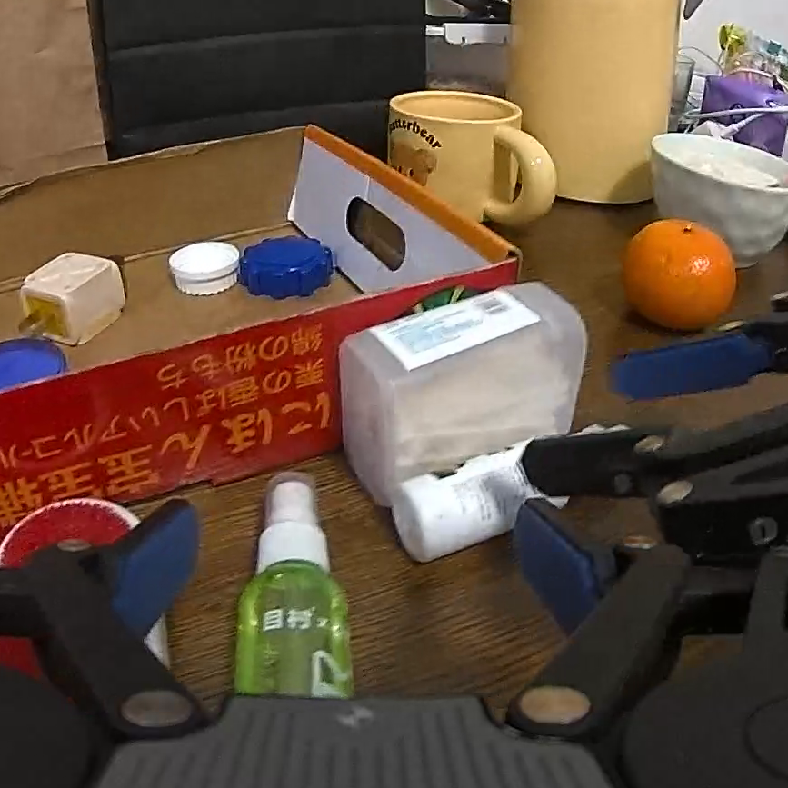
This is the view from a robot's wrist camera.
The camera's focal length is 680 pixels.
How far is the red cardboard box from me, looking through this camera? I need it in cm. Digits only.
22.2
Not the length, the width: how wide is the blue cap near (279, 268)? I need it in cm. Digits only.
5.3
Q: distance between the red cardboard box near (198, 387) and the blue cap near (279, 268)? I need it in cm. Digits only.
16.0
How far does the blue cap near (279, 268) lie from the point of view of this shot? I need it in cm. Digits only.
37.2
